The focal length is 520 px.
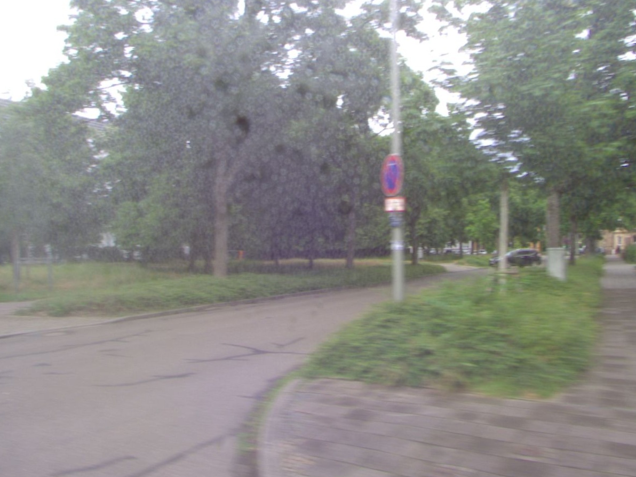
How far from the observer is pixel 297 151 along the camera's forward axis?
2024 cm

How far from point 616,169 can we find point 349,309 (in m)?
11.6

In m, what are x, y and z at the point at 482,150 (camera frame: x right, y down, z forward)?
(3.31, -1.71, 10.74)

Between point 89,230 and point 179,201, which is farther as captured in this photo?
point 89,230

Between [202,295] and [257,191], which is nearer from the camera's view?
[202,295]

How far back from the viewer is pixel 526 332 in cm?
568

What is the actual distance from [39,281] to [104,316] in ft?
26.7

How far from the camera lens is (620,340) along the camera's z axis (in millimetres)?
8491

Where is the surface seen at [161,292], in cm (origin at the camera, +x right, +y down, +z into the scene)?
(-446, 147, 1471)

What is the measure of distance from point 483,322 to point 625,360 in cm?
222

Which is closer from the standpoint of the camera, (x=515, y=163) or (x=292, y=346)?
(x=292, y=346)

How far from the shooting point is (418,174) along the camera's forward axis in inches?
1341

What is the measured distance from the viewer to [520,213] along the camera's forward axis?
237 ft

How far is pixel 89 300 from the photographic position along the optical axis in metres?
13.5

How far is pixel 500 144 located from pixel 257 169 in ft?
56.6

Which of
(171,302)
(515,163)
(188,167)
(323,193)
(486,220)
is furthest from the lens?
(486,220)

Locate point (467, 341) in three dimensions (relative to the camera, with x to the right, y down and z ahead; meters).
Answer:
(1.67, 1.12, 5.92)

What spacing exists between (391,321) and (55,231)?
3819cm

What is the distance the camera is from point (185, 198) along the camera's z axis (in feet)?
86.0

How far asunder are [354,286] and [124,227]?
12017 mm

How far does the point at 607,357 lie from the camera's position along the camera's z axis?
7027mm

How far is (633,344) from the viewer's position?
314 inches

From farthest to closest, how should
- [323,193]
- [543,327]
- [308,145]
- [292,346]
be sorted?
[323,193] → [308,145] → [292,346] → [543,327]
